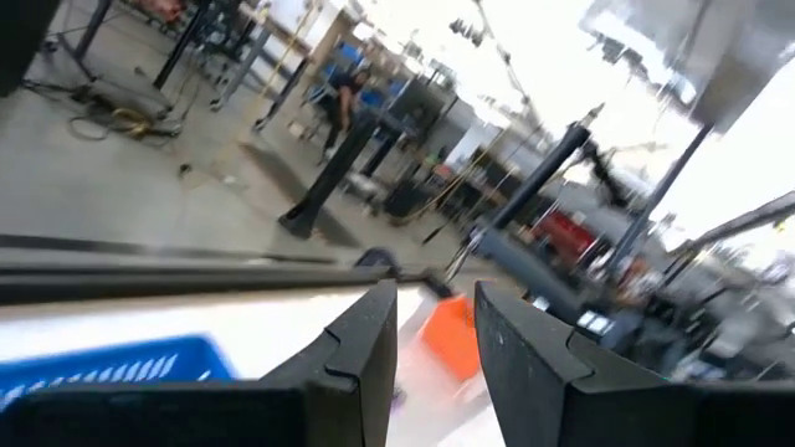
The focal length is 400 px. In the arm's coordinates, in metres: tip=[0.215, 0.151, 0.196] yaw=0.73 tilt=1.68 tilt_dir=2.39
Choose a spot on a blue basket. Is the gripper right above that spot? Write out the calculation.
Blue basket: at (180, 359)
Going straight down, the gripper lands: below the image
Offset right in the image ≈ -0.061 m
Offset up in the image ≈ 0.110 m
Image right, in the arm's axes = (cos(yaw), sin(yaw)) = (cos(0.73), sin(0.73)) = (0.745, 0.667)
Image up, in the arm's axes = (-sin(yaw), cos(yaw)) = (-0.667, 0.745)
Move = offset right × image right + offset up × image up = -0.061 × (0.745, 0.667) + 0.110 × (-0.667, 0.745) = (-0.119, 0.041) m
New position = tip + move = (0.215, 0.151) + (-0.119, 0.041) = (0.096, 0.192) m
Distance to move = √((-0.119)² + 0.041²) = 0.126 m
Lined up (within 0.02 m)? 0.126 ≥ 0.02, so no
